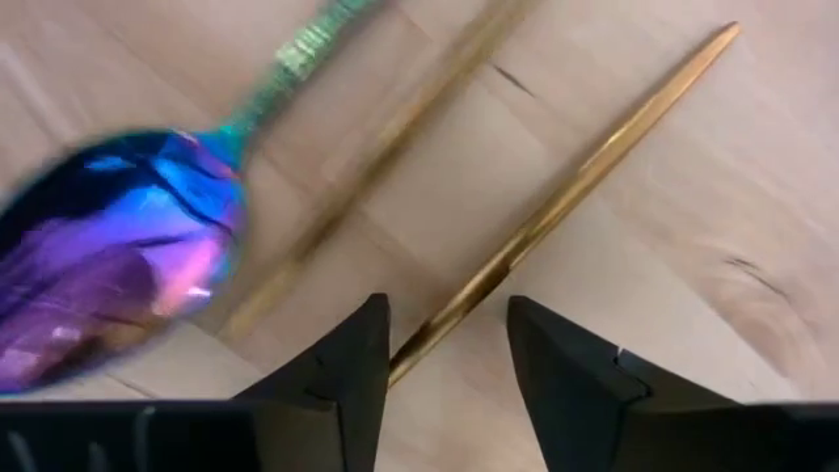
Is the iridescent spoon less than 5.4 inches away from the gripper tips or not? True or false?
true
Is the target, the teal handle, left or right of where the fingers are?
left
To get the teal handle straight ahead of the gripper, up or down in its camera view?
up
